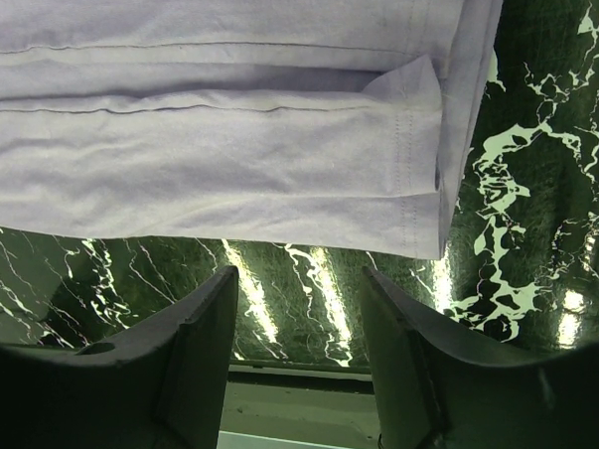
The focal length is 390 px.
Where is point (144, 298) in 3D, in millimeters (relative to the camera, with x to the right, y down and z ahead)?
(-142, 68, 357)

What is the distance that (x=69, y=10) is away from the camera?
0.633 feet

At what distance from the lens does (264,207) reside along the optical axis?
0.808 feet

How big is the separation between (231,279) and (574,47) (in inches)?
6.63

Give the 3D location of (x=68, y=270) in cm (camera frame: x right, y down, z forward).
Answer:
(-21.3, 4.3, 35.7)

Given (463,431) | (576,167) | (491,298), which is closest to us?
(463,431)

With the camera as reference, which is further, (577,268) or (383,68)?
(577,268)

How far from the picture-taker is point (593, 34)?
0.156m

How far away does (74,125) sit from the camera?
0.780 ft

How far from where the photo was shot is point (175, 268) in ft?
1.042

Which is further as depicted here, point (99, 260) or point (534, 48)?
point (99, 260)

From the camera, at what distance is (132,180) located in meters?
0.254

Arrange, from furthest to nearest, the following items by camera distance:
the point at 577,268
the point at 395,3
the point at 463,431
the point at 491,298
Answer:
the point at 491,298 > the point at 577,268 > the point at 395,3 > the point at 463,431

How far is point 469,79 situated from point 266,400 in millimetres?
378

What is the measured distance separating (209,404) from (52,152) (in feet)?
0.751

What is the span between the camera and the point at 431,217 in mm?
218

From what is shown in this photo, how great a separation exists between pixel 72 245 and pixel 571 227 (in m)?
0.366

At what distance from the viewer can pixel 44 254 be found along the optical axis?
0.349m

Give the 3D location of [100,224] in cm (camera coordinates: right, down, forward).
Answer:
(-14.2, 0.0, 27.8)

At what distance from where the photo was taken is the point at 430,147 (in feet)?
0.621

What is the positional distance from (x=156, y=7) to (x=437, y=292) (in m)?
0.236

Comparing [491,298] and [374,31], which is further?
[491,298]

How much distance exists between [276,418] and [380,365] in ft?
1.257
